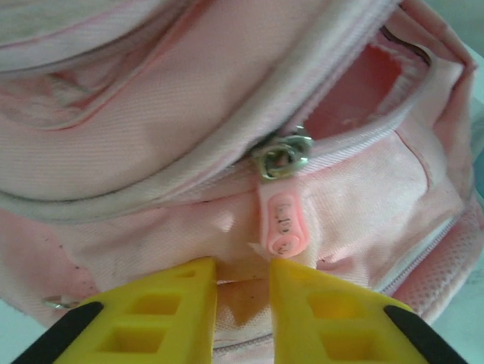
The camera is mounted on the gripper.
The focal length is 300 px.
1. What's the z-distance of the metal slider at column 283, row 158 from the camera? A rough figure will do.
Approximately 7 centimetres.
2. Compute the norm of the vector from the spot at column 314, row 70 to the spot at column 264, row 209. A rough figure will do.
They're about 4 centimetres apart.
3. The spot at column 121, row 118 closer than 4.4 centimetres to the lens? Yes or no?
no
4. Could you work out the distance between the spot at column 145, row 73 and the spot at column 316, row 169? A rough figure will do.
The distance is about 5 centimetres.
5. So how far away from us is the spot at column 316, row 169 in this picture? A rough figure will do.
9 centimetres.
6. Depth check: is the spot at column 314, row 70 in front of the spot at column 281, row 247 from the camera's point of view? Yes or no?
yes
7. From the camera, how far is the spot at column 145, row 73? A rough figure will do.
Its depth is about 7 centimetres.
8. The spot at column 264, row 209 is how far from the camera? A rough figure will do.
The spot at column 264, row 209 sits about 8 centimetres away.
